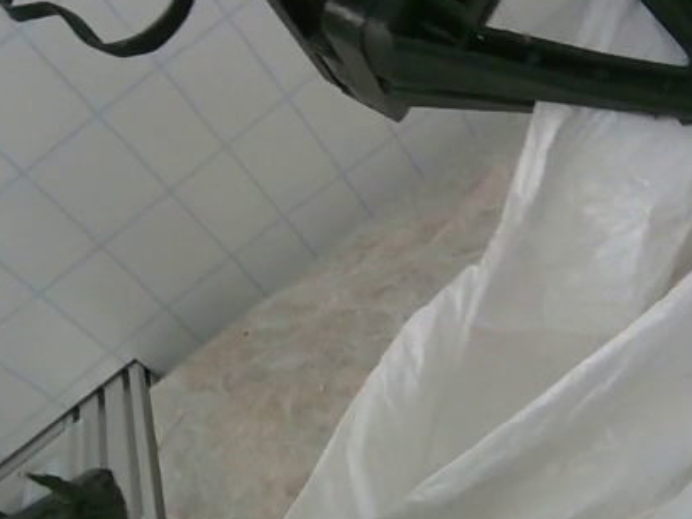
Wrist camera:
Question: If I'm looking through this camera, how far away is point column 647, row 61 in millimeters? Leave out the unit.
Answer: 131

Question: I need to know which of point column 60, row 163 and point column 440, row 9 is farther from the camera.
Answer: point column 60, row 163

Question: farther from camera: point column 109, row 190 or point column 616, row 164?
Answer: point column 109, row 190

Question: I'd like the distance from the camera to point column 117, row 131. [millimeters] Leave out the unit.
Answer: 579

